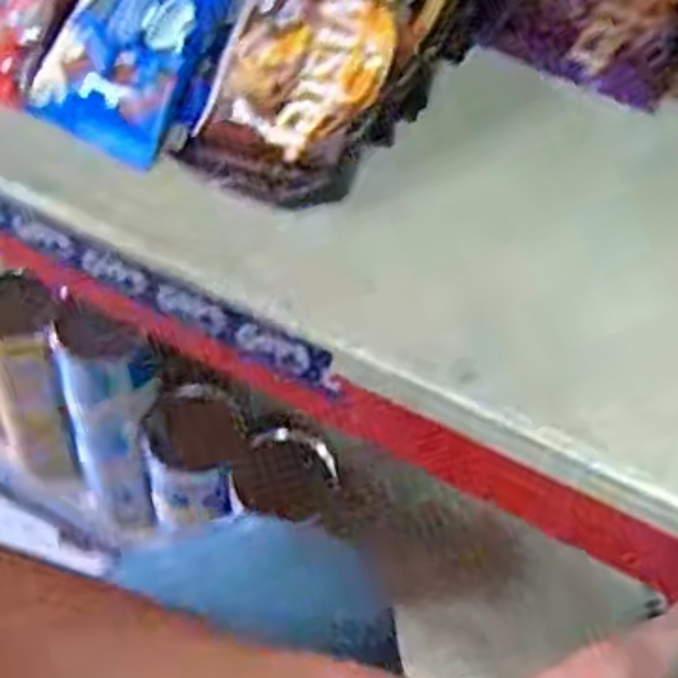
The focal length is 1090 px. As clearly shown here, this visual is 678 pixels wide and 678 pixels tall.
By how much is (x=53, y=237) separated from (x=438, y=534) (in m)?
0.40

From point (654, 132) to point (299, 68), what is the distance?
19.4 cm

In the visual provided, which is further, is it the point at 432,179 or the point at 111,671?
the point at 432,179

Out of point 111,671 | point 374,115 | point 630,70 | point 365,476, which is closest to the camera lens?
point 111,671

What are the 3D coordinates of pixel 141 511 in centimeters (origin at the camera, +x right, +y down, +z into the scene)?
(-15.1, 13.1, 83.6)

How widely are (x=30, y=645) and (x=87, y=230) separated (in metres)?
0.22

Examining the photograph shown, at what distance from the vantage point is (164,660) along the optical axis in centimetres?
38.5

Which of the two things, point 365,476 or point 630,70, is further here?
point 365,476

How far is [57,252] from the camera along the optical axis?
565mm

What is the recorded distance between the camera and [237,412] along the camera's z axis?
77.6 cm

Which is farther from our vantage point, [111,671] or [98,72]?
[98,72]

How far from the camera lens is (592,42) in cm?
58.4

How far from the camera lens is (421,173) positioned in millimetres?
562

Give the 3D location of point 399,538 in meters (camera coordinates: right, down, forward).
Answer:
(0.042, 0.144, 0.826)

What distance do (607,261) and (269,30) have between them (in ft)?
0.68

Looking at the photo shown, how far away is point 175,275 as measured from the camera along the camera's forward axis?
1.712ft

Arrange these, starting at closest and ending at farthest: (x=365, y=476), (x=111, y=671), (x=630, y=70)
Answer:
(x=111, y=671) < (x=630, y=70) < (x=365, y=476)

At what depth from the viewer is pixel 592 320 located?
0.54m

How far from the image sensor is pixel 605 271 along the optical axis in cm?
55.3

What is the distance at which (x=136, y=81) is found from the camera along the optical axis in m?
0.57

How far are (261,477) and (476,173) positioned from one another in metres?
0.33

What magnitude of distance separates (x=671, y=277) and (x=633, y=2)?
5.68 inches

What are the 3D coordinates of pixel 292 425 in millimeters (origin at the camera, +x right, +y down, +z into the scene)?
(-34, 60, 784)
